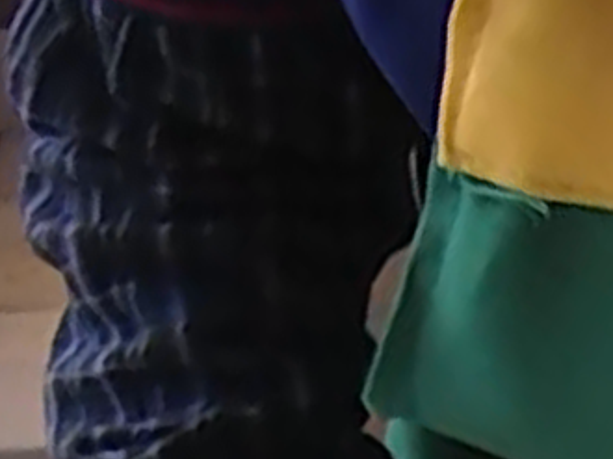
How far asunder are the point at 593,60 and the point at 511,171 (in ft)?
0.072

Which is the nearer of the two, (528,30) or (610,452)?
(528,30)

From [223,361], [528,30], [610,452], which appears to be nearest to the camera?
[528,30]

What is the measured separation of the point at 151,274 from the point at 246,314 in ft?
0.089

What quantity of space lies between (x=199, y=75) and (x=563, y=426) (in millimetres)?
146

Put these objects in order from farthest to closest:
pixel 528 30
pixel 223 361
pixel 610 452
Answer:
1. pixel 223 361
2. pixel 610 452
3. pixel 528 30

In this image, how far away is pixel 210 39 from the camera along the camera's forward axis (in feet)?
1.109

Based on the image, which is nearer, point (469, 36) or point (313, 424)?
point (469, 36)

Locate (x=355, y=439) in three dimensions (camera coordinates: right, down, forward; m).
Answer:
(0.013, 0.054, 0.364)

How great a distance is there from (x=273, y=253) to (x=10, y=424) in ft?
2.921

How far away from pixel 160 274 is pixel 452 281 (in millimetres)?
146

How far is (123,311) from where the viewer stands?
14.52 inches

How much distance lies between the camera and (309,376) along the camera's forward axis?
36.5 centimetres

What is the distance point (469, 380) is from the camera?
0.243m

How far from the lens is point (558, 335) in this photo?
9.00 inches

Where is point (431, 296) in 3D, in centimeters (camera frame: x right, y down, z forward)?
(2.1, 1.1, 24.0)

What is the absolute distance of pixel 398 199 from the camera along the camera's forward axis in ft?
1.315

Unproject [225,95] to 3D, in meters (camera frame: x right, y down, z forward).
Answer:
(-0.020, -0.033, 0.352)

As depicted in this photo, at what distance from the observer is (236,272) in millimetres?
369

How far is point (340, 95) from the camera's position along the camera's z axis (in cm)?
35.8

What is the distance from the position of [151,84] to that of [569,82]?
168 millimetres

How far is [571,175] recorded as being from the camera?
0.213 m
